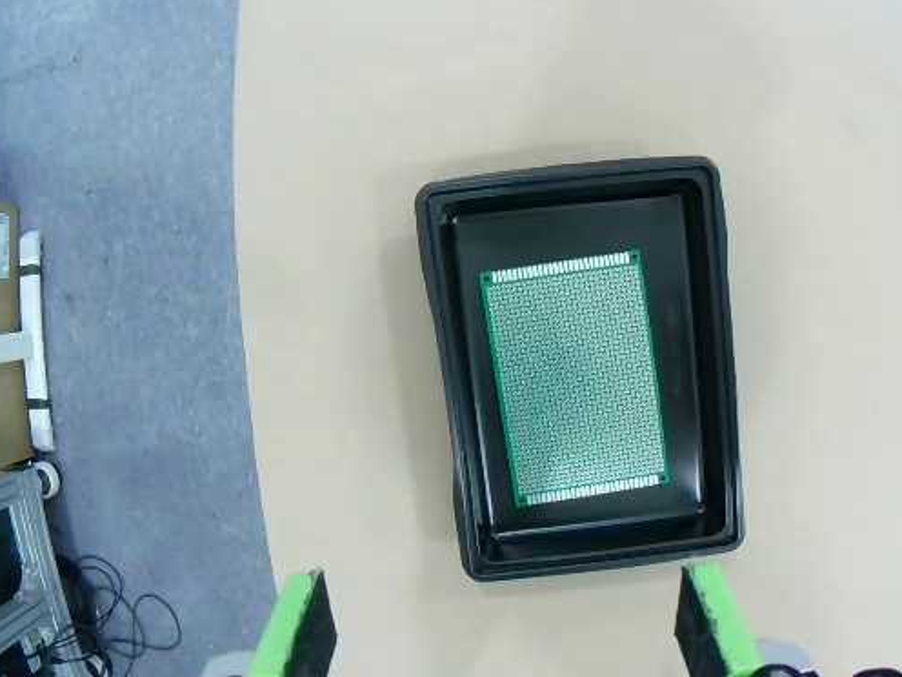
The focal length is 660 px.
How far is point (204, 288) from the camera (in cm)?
117.6
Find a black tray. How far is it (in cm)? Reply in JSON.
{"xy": [651, 206], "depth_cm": 30.8}
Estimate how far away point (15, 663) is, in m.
1.062
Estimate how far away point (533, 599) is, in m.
0.342
